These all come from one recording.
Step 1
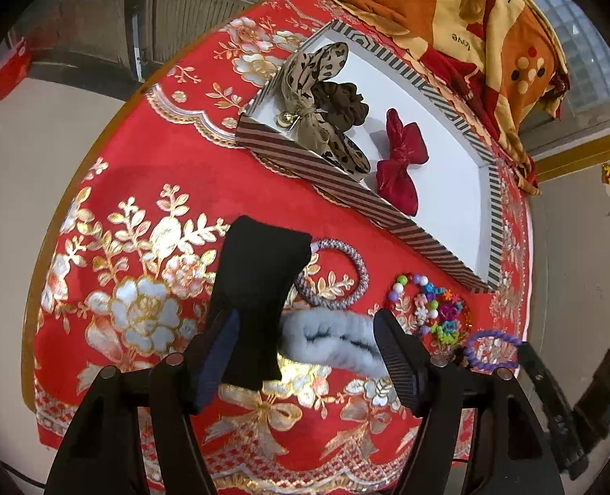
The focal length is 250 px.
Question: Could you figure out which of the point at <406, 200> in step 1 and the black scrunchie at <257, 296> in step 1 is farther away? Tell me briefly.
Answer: The point at <406, 200> in step 1.

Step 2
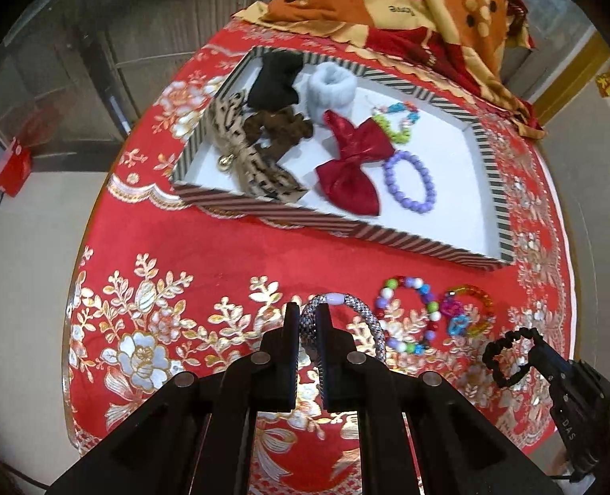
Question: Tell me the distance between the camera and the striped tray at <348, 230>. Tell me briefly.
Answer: That's 19.1 centimeters.

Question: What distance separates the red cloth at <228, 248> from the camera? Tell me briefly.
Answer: I'd say 18.9 centimeters.

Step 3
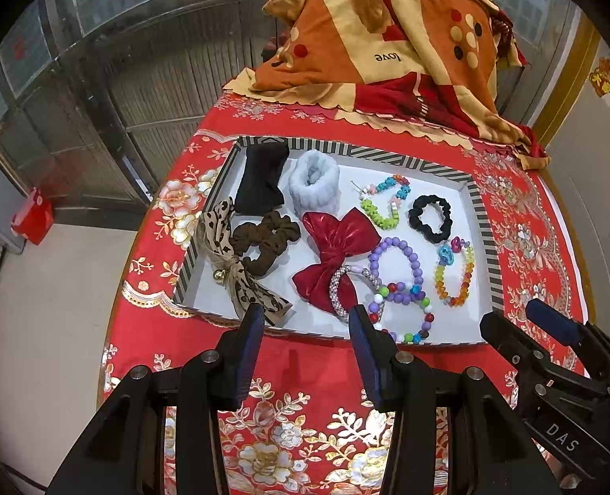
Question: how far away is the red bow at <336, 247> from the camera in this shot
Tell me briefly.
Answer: The red bow at <336, 247> sits about 23.6 centimeters away.

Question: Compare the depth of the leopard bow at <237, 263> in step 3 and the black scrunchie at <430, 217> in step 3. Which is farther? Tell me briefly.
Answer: That's the black scrunchie.

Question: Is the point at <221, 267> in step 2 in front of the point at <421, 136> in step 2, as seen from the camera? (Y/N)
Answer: Y.

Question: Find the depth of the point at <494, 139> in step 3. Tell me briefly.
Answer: 37.7 centimeters or so.

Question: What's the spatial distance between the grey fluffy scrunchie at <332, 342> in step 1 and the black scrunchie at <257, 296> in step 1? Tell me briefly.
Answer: Around 5.2 centimeters, point to point.

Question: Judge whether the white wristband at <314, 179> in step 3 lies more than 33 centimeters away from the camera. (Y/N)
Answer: N.

